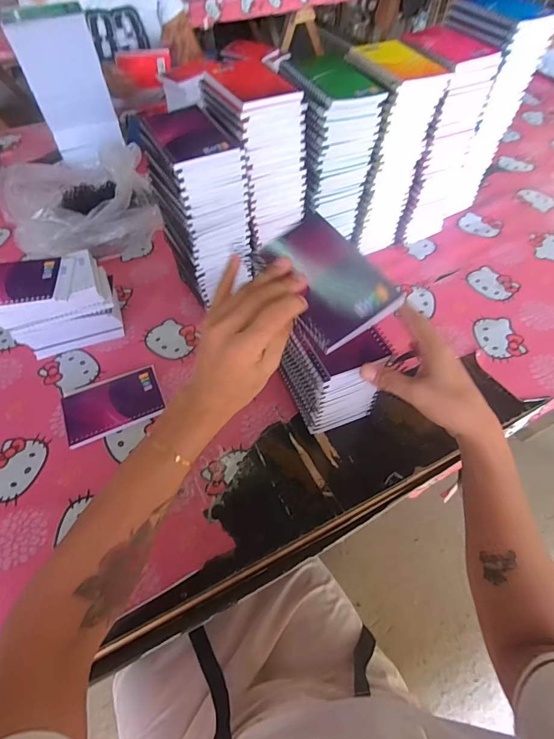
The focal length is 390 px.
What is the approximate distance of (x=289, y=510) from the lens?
0.469 meters

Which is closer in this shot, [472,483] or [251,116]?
[472,483]

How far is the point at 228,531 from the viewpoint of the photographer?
0.455 meters

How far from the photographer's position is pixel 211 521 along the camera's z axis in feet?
1.514

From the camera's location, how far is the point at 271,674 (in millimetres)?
507

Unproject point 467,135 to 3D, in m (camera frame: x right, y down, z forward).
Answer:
(0.309, -0.378, 0.631)

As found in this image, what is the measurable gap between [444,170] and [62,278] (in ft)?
2.034

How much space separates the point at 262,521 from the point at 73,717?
0.791 feet

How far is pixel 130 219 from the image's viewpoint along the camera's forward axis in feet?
2.325

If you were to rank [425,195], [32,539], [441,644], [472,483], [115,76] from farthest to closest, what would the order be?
[441,644] → [115,76] → [425,195] → [32,539] → [472,483]

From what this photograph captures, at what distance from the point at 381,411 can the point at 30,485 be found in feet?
1.534

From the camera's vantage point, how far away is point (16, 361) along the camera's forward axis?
1.966 feet

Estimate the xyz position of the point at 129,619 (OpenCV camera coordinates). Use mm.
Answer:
(-146, 246, 384)

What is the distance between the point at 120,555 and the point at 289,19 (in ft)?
9.182

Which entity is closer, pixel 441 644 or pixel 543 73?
pixel 441 644

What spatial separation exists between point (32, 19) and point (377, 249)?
2.352 feet

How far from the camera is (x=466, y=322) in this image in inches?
25.17

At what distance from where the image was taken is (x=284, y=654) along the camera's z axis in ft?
1.713

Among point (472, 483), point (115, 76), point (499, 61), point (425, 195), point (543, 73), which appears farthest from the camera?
point (543, 73)

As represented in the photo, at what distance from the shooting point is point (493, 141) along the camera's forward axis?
2.270ft

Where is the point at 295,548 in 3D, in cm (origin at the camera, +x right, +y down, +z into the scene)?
(2.2, 21.0, 45.7)

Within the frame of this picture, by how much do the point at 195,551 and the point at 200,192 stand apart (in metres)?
0.425

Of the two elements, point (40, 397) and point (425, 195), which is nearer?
point (40, 397)
